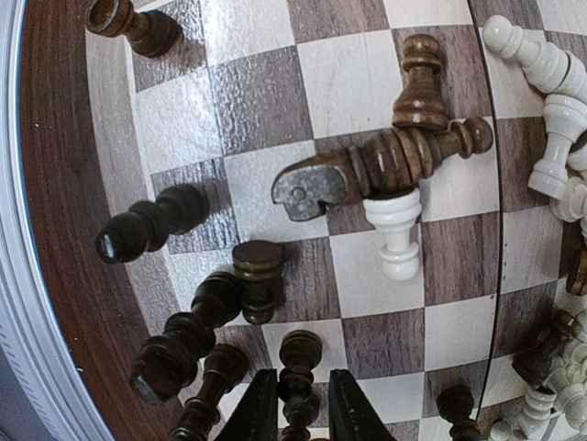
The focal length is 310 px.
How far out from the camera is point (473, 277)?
0.094 metres

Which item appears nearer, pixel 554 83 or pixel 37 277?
pixel 554 83

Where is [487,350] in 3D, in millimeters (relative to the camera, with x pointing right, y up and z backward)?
(75, -52, -100)

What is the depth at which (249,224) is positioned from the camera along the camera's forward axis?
10.1 cm

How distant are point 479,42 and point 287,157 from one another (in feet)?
0.240

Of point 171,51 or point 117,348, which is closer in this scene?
point 171,51

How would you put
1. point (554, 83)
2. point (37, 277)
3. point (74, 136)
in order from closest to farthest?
point (554, 83) < point (74, 136) < point (37, 277)

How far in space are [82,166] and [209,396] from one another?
5.01 inches

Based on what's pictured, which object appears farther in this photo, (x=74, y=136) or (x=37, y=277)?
(x=37, y=277)

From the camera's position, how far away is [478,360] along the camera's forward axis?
0.102 meters

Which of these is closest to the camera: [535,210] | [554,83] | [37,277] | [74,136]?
[554,83]

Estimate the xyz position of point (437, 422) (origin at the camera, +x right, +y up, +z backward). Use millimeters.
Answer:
(64, -93, -112)

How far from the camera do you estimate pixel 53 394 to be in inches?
7.64

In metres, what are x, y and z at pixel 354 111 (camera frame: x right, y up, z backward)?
(0.017, 0.032, -0.088)

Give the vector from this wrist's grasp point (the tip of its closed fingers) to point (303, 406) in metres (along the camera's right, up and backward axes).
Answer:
(0.000, -0.021, -0.018)

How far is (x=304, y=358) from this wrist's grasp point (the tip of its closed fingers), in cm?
1.0

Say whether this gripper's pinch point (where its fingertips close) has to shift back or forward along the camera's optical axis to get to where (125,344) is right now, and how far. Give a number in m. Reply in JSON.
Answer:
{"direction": "forward", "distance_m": 0.066}

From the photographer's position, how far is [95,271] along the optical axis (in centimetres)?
14.8

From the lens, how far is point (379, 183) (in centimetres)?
7.9

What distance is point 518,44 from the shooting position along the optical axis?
0.211 ft

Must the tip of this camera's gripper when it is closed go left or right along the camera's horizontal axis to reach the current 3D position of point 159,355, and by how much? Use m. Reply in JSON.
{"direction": "left", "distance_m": 0.034}

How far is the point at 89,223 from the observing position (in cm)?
14.1

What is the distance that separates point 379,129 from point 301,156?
0.082 feet

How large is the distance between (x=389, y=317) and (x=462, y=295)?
0.027m

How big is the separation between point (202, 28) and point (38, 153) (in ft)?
0.437

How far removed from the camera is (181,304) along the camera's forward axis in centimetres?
11.4

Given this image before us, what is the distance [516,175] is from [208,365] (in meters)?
0.128
